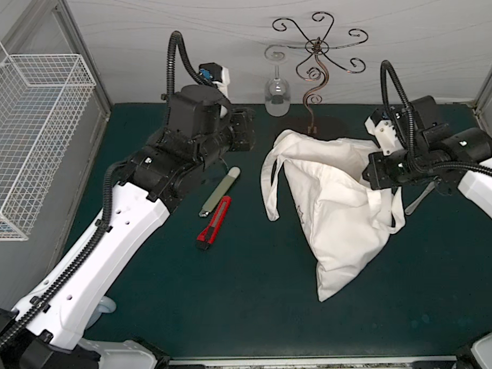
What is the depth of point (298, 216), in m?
0.84
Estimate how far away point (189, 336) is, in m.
0.85
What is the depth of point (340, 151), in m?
0.87
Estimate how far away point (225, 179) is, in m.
1.05
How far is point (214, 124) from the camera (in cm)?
53.0
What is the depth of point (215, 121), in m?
0.53
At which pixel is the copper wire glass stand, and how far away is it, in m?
(316, 63), 0.956 m
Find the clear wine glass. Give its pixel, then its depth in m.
(275, 93), 0.967 m
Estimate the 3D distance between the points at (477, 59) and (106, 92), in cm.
112.4
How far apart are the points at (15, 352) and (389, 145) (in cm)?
61.1
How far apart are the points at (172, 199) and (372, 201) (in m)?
0.39
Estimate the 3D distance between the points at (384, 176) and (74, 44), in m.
0.88
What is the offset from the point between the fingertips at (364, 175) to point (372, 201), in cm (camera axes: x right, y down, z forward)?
-0.2, 4.2, -7.6
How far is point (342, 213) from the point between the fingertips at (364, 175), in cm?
10.4
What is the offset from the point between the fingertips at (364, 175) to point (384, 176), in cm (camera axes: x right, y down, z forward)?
1.3, -0.7, -10.4
